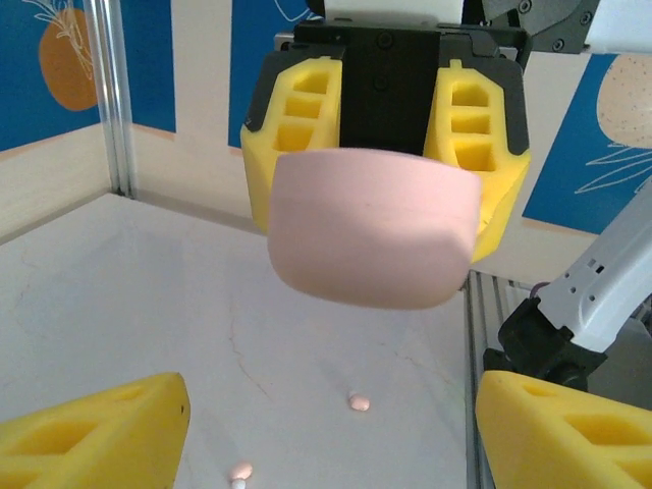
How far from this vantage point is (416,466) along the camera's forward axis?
0.401 metres

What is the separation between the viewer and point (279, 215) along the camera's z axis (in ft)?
0.291

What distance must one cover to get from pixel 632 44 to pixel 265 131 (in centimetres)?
24.1

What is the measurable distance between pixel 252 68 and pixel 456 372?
575mm

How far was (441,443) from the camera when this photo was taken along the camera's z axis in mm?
427

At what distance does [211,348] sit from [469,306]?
1.325 ft

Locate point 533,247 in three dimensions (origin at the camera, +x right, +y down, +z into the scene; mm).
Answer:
(359, 5, 692)

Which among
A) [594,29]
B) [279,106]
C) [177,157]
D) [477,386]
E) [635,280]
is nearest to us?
[279,106]

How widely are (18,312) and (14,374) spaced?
0.105m

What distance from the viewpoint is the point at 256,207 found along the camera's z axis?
0.112 metres

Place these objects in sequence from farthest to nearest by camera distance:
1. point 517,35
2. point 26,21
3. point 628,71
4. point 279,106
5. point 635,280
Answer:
point 26,21 > point 628,71 > point 635,280 > point 517,35 > point 279,106

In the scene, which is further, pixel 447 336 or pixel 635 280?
pixel 447 336

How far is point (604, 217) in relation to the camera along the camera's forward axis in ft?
2.097

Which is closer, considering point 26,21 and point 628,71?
point 628,71

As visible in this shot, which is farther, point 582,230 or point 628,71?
point 582,230

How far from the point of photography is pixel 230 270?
636 mm

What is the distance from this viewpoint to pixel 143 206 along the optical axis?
0.772 meters

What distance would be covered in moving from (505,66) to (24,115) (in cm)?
73.5

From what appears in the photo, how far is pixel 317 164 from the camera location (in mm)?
82

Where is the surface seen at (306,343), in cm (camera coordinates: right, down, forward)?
(-2.7, 13.1, 52.4)

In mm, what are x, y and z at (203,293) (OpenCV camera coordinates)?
(-178, 72, 579)

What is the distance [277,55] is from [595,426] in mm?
131

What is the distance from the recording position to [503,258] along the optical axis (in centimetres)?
71.7
